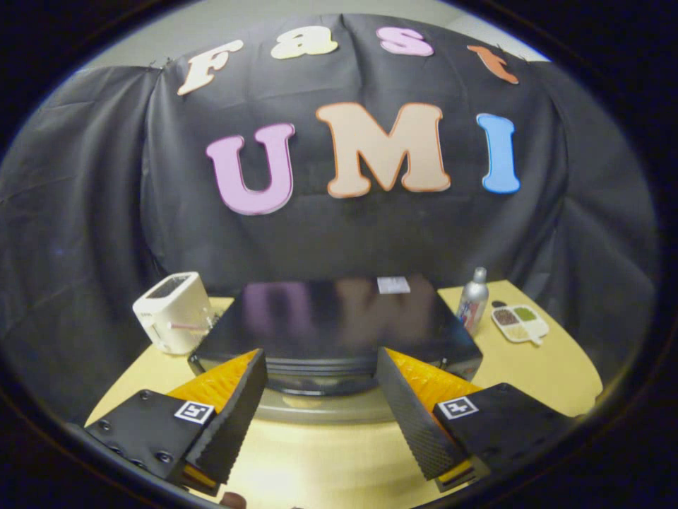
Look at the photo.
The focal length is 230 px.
Distance from camera to the white toaster at (174,311): does it exceed 90 cm?
Answer:
No.
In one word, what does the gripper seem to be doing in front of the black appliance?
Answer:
Approaching
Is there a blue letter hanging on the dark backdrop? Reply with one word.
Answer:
Yes
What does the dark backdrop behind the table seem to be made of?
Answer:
Black fabric
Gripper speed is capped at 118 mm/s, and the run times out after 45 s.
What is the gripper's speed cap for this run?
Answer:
The gripper's speed is capped at 118 mm/s.
